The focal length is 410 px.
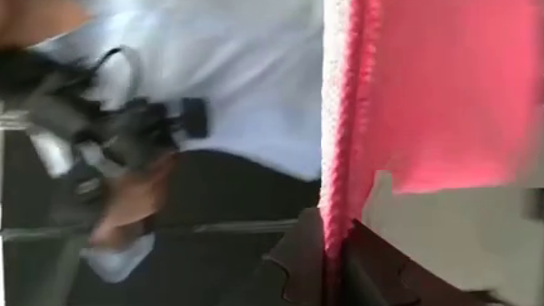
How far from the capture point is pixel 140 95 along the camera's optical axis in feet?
2.083

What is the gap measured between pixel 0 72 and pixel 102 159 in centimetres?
21.4

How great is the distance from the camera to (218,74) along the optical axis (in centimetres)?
64.2

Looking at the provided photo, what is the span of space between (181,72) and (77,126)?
7.24 inches

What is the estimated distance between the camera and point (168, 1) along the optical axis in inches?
25.12

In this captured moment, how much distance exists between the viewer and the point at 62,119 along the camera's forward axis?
20.21 inches

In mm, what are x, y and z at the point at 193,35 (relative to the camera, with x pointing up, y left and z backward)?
(181, 121, -634)

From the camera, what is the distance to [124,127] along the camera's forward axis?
540mm

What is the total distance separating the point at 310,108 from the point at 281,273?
0.602 metres

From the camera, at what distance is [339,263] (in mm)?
83

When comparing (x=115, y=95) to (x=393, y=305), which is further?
(x=115, y=95)

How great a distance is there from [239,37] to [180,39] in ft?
0.299

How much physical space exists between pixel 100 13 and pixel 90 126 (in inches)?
8.80

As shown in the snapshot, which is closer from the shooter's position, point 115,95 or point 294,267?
point 294,267

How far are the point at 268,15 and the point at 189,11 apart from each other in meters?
0.123

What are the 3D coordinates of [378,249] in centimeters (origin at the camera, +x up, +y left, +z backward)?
(-1.8, -2.0, -7.7)

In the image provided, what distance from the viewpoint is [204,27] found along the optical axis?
635 millimetres

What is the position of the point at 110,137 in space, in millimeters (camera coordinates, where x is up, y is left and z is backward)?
(20, 208, -530)

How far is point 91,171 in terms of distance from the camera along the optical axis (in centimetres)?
54.1

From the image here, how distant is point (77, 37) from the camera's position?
638 millimetres
